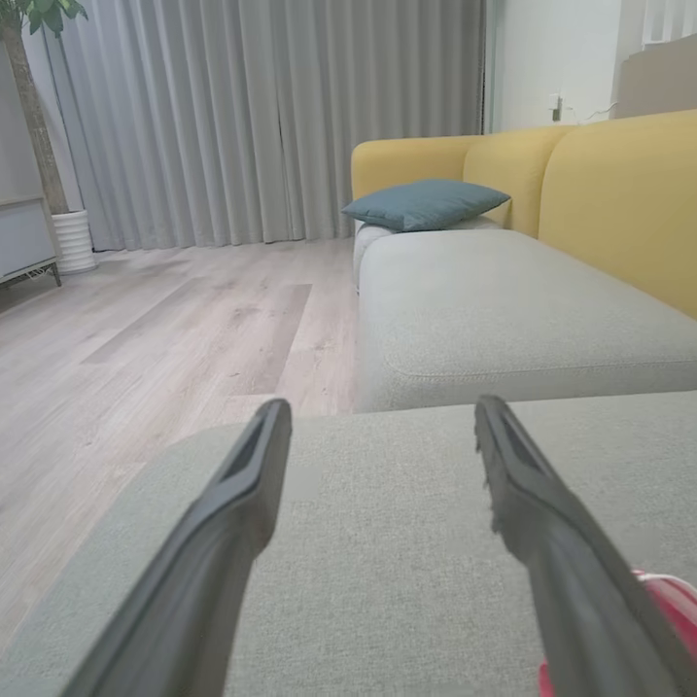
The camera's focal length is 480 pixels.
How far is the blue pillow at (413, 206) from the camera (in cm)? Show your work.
True size ≈ 57.6 cm
Edges: (353, 217), (502, 192)
Size in pixels = √((502 - 353)² + (217 - 192)²) = 151 px
Distance = focal length × true size / size in pixels = 480 × 57.6 / 151 = 183.1 cm
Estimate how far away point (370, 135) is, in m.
3.456
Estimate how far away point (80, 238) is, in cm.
295.1
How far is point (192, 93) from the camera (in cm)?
326.0
